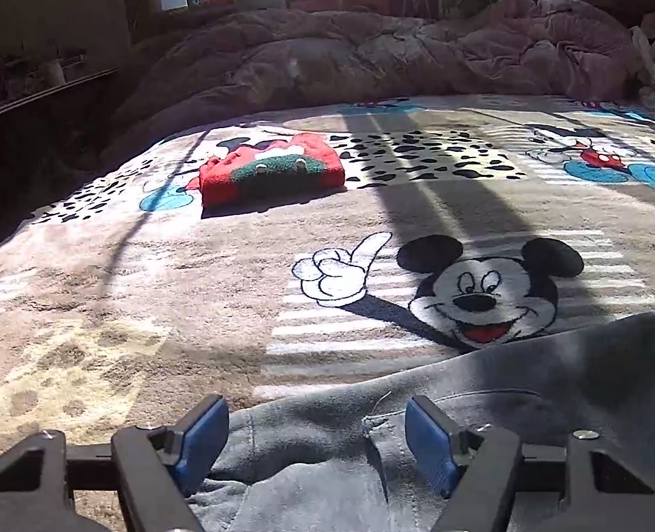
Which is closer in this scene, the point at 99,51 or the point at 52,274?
the point at 52,274

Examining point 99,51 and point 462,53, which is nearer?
point 462,53

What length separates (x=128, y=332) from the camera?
1.119 ft

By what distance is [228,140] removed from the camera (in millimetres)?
911

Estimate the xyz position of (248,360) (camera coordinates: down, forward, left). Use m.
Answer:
(0.062, 0.301, 0.052)

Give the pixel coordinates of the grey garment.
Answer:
(536, 396)

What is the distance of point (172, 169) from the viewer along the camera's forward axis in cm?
76.8

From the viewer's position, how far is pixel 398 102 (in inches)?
42.53

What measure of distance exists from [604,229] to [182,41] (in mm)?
1380

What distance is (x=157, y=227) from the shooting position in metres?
0.54

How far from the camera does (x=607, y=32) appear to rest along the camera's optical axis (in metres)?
1.12

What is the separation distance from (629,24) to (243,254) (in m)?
1.74

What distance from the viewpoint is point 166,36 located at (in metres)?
1.41

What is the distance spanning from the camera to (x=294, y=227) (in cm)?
48.9

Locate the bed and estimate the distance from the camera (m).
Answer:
[129, 296], 0.391 m

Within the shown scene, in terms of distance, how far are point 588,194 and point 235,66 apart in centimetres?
106.5

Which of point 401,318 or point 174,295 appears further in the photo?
point 174,295

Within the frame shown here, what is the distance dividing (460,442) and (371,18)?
1.51m

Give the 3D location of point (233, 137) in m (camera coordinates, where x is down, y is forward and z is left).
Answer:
(-0.264, 0.920, 0.191)
